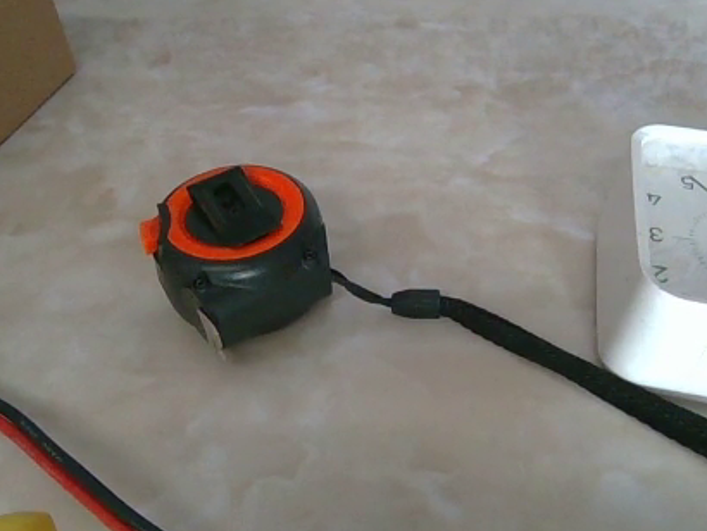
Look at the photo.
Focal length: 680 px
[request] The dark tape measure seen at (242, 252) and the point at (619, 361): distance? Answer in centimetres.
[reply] about 11.8 centimetres
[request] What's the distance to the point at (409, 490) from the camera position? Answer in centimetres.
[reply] about 18.3 centimetres
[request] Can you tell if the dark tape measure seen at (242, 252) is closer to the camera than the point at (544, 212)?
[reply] yes
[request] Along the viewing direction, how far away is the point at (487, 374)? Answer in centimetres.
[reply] about 20.9 centimetres
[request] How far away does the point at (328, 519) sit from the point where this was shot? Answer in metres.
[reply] about 0.178 metres
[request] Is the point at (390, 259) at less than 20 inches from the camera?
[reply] yes
